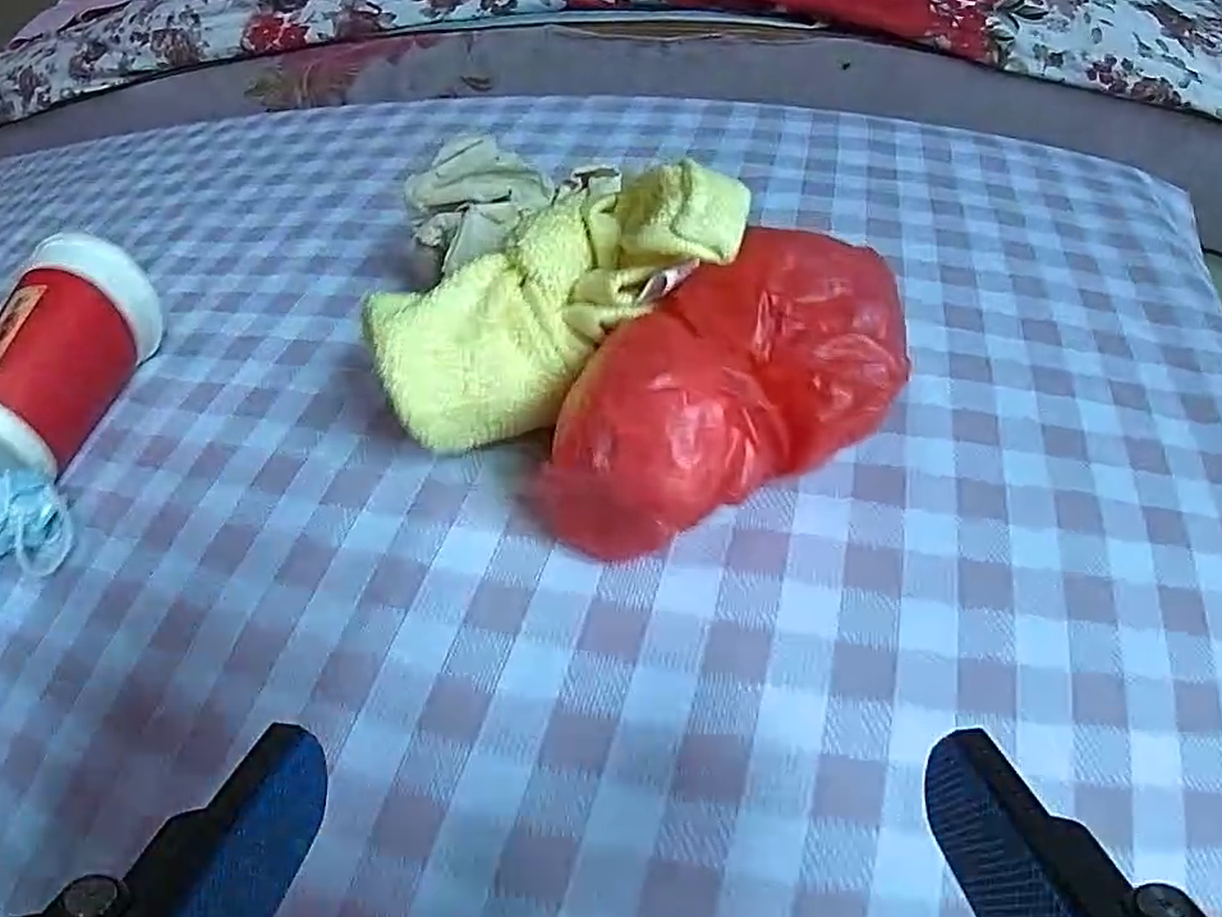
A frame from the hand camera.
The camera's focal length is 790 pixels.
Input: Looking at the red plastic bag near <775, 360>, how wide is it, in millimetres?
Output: About 48 mm.
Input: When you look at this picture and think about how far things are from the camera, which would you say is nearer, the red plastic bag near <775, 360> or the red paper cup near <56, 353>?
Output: The red plastic bag is closest.
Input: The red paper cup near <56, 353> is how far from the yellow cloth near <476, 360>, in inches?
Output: The distance is about 6.1 in.
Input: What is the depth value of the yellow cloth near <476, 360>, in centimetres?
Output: Somewhere near 19.2 cm.
